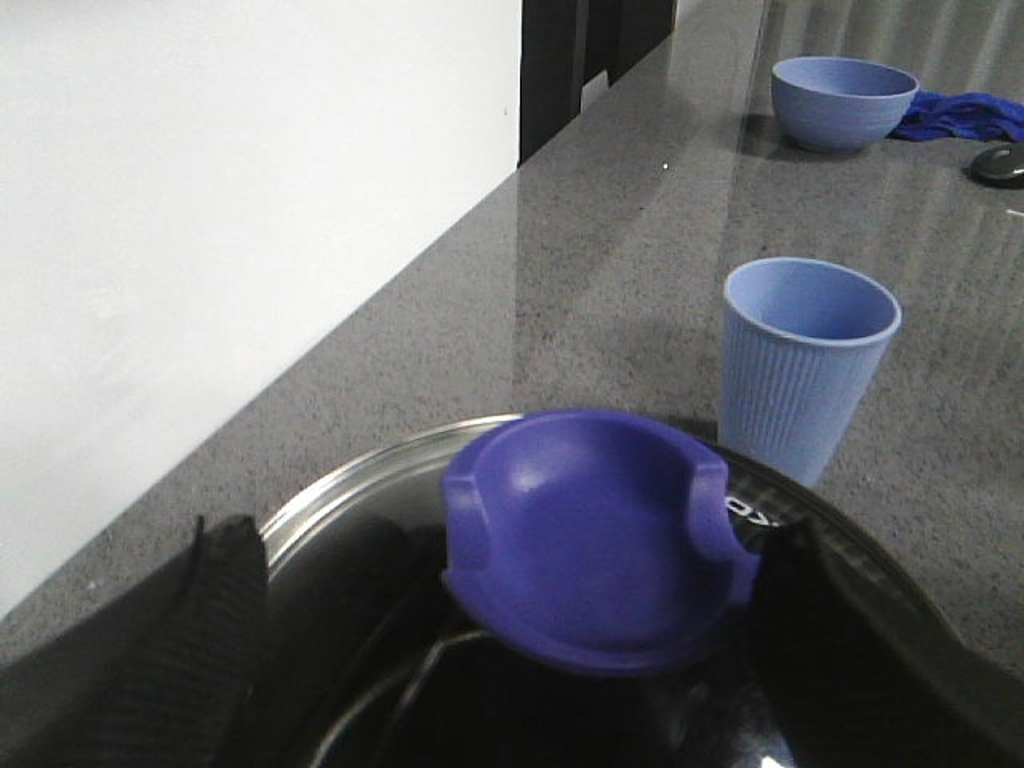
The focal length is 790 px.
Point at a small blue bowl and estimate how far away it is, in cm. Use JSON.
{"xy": [837, 104], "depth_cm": 80.1}
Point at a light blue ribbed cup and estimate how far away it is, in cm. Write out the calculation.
Pixel: (812, 324)
Edge pixels: (725, 326), (863, 393)
Size in the image = sqrt((863 - 725)^2 + (393 - 326)^2) = 153 px
Physical size ≈ 7.4 cm
Distance = focal length * physical size / size in the image = 790 * 7.4 / 153 = 38.2 cm
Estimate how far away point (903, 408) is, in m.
0.495
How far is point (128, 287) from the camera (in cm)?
36.4
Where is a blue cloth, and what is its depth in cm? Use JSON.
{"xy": [936, 116], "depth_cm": 90.7}
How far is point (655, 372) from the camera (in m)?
0.522
